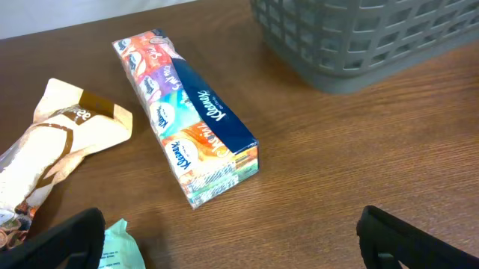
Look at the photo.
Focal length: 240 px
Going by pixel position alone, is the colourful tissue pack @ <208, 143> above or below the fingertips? Above.
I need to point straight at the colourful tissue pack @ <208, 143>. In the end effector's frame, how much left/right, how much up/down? 2.6 cm left, 2.5 cm down.
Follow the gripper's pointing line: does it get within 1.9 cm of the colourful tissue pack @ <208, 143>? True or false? False.
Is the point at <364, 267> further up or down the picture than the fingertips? Down.
